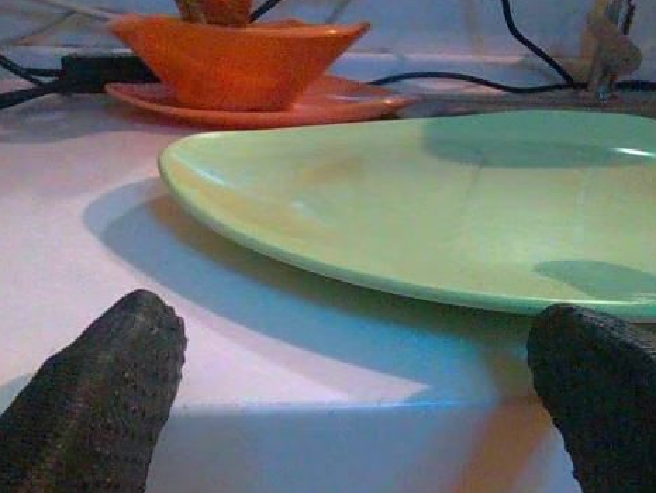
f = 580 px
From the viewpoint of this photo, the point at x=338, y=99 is 470 millimeters away.
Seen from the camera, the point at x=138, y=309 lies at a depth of 89 millimeters.
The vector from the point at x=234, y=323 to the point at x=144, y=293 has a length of 42 millimeters.
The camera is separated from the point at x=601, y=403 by 80 millimeters.
